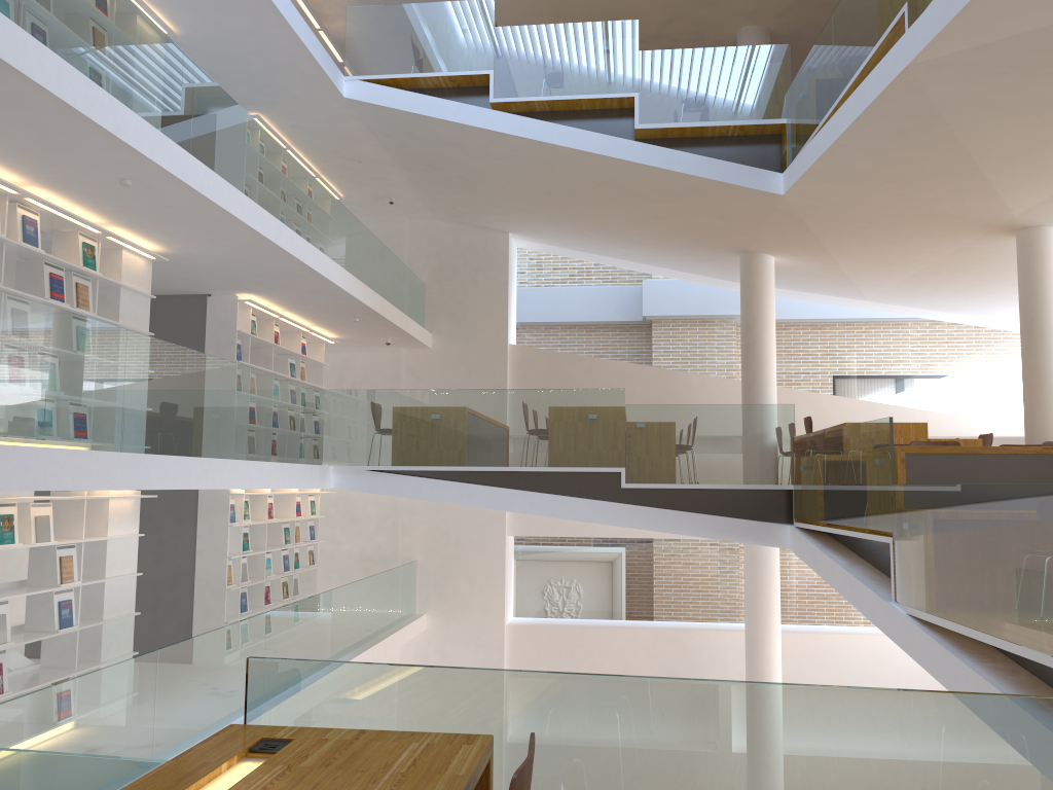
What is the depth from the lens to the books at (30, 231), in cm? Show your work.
Edge pixels: (29, 216), (31, 245)
Actual size across the view ≈ 20.7 cm
Size in pixels = √((31 - 29)² + (245 - 216)²) = 29 px
Focal length ≈ 910 px
Depth = focal length × actual size / size in pixels = 910 × 20.7 / 29 = 649.6 cm
